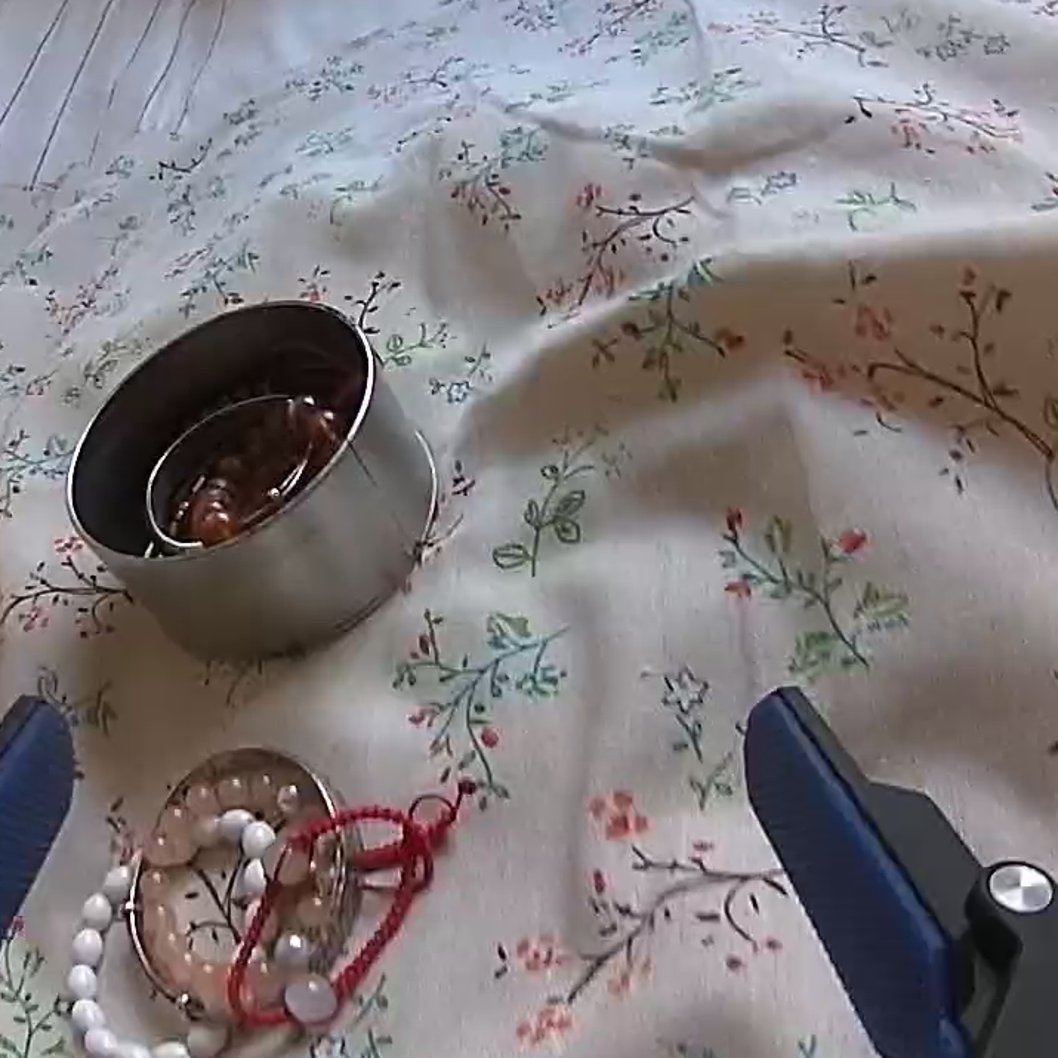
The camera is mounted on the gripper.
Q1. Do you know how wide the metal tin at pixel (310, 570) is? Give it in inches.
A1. 3.4 in.

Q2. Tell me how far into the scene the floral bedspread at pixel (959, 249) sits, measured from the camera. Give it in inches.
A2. 6.8 in.

